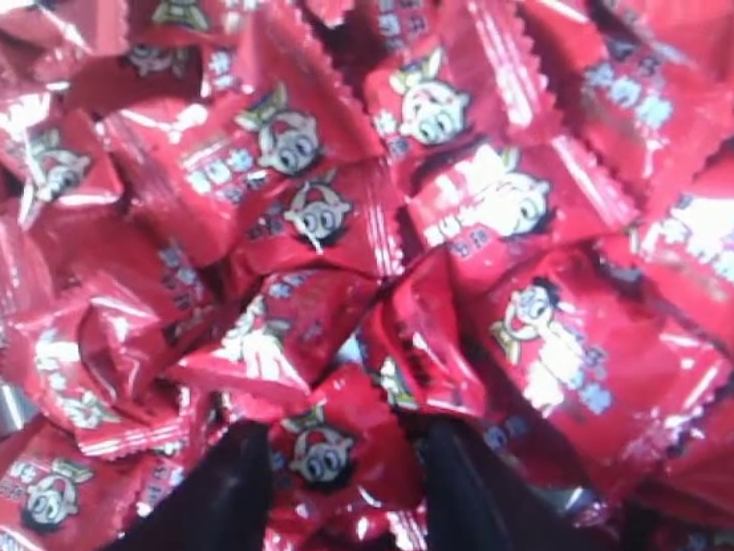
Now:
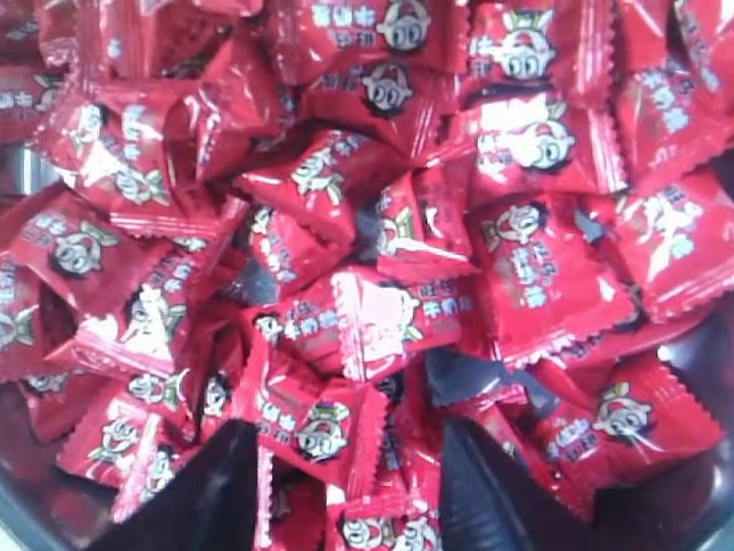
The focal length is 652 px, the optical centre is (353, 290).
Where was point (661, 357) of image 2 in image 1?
out of view
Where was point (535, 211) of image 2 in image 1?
[541, 290]
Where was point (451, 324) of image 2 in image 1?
hidden
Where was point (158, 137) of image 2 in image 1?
[75, 358]
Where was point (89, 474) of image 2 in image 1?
out of view
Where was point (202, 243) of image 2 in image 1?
[178, 444]
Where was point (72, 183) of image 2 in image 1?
[48, 414]
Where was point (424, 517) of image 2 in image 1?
out of view
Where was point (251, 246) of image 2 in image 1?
hidden
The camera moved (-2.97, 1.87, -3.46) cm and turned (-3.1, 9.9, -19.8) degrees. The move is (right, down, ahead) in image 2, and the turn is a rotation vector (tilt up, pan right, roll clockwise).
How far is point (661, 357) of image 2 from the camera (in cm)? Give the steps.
Match in image 1: out of view, so can't triangulate
Estimated depth ≈ 15.2 cm
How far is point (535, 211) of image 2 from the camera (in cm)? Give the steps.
Match in image 1: (541, 290)
Lens distortion: small
Corrected for the turn = (541, 290) rotated by (3.1, -9.9, 19.8) degrees = (421, 299)
Disparity in x = 421 - 535 = -114 px
Pixels from centre = 421 - 353 = 68 px
Depth = (focal length · move right - pixels from centre · move ahead) / disparity = (652 · (-2.97) - 68 · (-3.46)) / (-114) = (-1936.44 - (-235.28)) / (-114) = -1701.16 / (-114) = 14.9 cm
